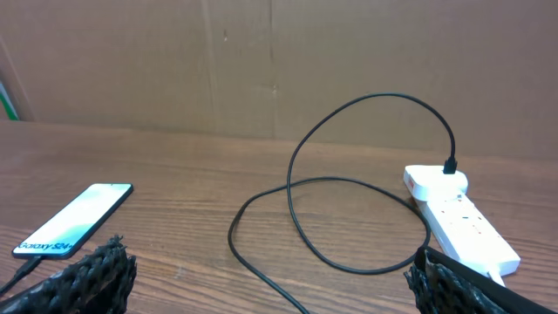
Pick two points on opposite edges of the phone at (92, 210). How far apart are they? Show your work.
Real size ≈ 15.5 cm
Edge pixels: (38, 255), (125, 183)
Size in the image = sqrt((125 - 38)^2 + (255 - 183)^2) = 113 px
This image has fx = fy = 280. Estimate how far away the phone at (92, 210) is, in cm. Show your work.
Depth = focal length * real size / size in the image = 280 * 15.5 / 113 = 38.4 cm
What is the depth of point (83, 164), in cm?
57.6
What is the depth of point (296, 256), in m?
0.333
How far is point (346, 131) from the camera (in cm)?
60.7
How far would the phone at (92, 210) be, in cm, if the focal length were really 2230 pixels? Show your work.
Depth = focal length * real size / size in the image = 2230 * 15.5 / 113 = 305.9 cm
